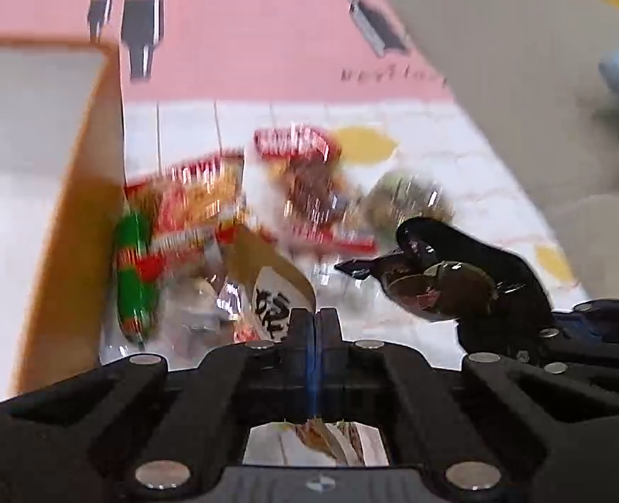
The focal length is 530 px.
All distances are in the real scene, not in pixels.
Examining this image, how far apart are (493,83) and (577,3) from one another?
1.535 feet

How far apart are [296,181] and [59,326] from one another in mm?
211

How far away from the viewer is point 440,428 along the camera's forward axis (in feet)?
0.24

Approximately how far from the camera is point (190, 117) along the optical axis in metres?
0.41

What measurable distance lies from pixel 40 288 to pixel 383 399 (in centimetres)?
12.9

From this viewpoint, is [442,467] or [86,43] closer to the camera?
[442,467]

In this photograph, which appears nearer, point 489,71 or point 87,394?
point 87,394

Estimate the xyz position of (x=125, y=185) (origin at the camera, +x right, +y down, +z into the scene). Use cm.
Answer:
(-12.5, -4.3, 34.4)

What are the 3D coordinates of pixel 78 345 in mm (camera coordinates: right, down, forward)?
(-106, 45, 227)

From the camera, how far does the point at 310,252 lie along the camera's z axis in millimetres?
336

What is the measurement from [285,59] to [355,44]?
90 mm

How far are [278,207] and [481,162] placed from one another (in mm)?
196

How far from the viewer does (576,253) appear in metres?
0.41

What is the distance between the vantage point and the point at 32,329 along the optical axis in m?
0.16

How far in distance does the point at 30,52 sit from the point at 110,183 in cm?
9.2

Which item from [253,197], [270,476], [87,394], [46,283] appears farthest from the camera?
[253,197]

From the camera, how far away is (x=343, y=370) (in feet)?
0.34

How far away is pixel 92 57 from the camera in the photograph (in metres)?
0.26

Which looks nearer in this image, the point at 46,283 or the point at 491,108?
the point at 46,283

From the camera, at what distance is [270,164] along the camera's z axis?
1.287ft

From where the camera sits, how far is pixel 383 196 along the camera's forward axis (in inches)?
13.80

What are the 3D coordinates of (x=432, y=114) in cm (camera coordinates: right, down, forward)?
(11.6, -12.8, 47.7)

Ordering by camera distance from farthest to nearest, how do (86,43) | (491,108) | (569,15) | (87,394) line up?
(569,15) → (491,108) → (86,43) → (87,394)
